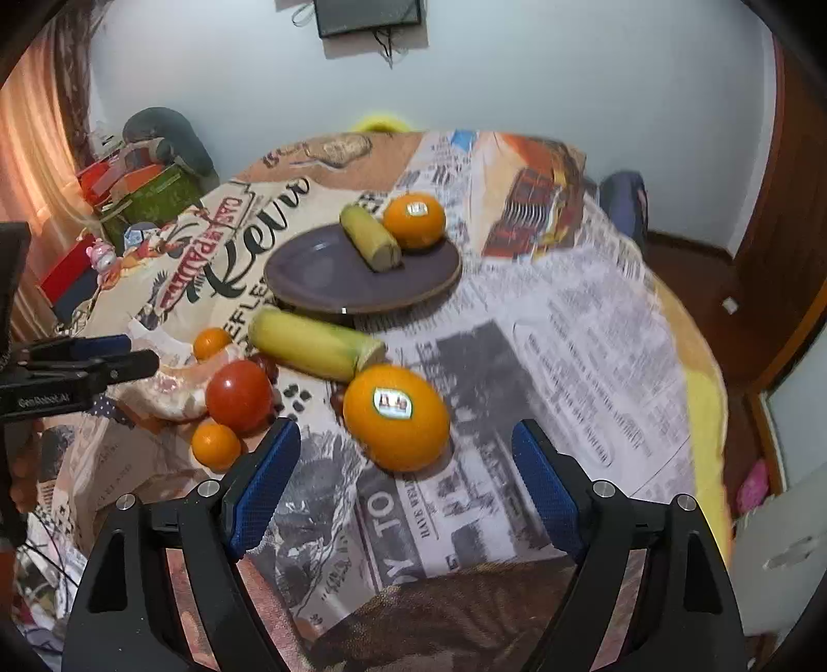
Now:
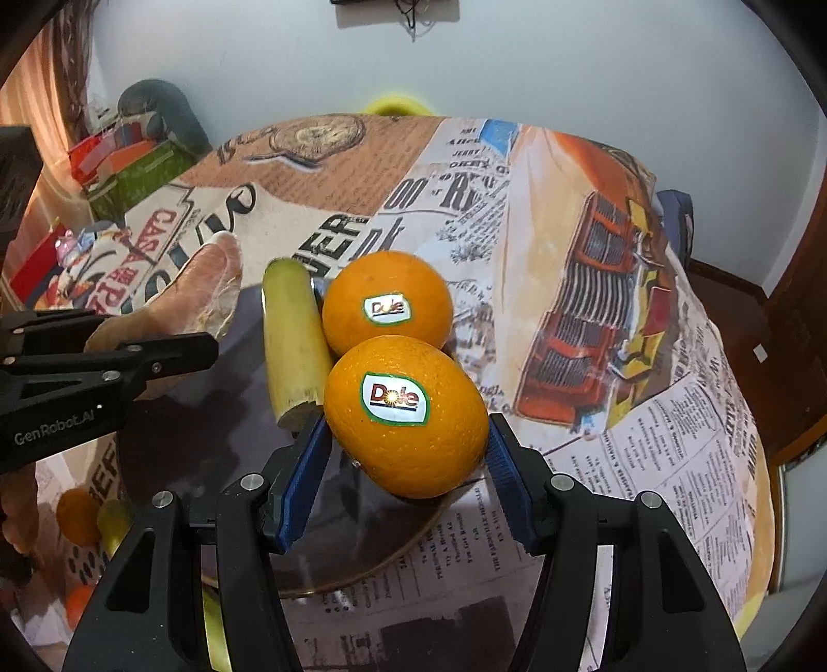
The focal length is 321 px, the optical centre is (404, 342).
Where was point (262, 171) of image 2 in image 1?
[307, 170]
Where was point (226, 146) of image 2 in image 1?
[269, 157]
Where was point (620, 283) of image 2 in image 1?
[540, 208]
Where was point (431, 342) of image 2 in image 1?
[437, 223]
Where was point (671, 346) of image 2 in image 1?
[574, 232]
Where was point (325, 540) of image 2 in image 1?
[400, 297]
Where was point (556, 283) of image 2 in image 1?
[500, 209]
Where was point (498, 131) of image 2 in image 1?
[463, 138]
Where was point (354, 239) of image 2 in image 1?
[381, 204]
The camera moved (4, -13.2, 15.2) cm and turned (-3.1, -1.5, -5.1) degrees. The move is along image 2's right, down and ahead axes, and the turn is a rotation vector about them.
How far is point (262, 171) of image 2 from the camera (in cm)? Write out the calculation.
Same point in image 1: (307, 170)
Lens distortion: too large to triangulate
Depth ≈ 30.4 cm
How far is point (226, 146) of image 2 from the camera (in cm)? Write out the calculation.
Same point in image 1: (269, 157)
Lens distortion: too large to triangulate
Depth ≈ 34.7 cm
